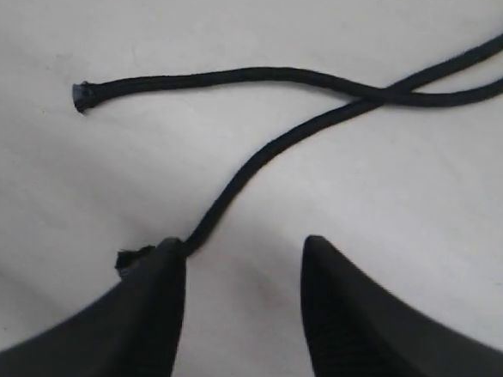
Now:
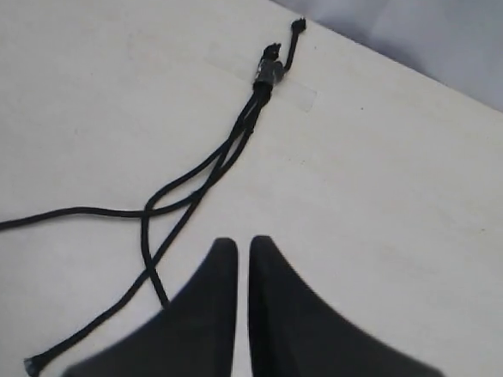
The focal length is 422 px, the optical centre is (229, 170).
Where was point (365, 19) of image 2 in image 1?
out of view
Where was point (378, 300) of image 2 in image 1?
out of view
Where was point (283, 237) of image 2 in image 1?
out of view
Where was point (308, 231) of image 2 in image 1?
out of view
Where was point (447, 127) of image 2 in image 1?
out of view
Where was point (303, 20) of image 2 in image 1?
out of view
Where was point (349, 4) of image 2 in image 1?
out of view
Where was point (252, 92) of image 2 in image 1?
out of view
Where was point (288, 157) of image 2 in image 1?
out of view
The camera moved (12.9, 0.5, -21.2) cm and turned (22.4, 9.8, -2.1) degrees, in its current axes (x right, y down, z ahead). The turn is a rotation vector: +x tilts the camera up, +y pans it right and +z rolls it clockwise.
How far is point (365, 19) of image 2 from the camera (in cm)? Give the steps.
Match in image 1: out of view, so can't triangulate
Estimated depth ≈ 53.4 cm
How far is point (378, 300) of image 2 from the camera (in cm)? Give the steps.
Match in image 1: out of view, so can't triangulate
Estimated depth ≈ 40.7 cm
